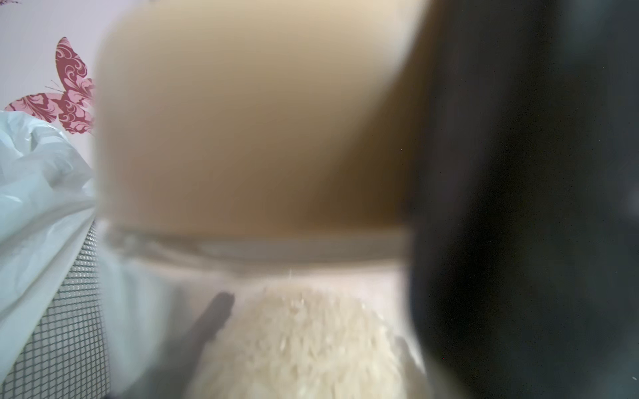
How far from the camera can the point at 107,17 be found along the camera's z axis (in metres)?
0.515

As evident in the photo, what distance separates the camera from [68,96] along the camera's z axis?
0.475 metres

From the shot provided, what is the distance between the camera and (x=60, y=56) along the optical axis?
454 mm

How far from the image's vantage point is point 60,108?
467mm

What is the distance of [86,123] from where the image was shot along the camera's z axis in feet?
1.682

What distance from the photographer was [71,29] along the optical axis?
46.1 centimetres

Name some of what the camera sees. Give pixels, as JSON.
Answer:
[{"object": "moldy rice", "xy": [304, 345]}]

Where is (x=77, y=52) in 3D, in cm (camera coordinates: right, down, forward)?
(-52.8, -28.2, 47.7)

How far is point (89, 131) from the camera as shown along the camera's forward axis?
0.518 m

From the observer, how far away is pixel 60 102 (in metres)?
0.464
